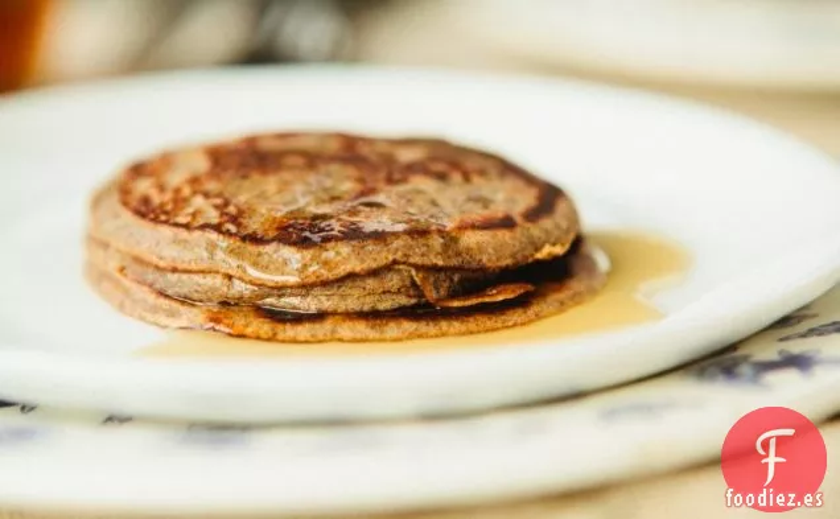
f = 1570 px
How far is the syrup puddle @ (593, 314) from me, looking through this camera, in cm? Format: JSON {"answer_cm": 33.4}
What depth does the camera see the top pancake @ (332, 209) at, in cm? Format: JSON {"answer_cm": 34.1}
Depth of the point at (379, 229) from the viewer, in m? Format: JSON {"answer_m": 0.328}
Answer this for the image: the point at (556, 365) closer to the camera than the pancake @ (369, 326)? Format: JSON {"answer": true}
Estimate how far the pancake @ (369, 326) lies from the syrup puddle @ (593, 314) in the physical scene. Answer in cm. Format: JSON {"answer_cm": 4.9}
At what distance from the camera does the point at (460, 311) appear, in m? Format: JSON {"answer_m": 0.326}
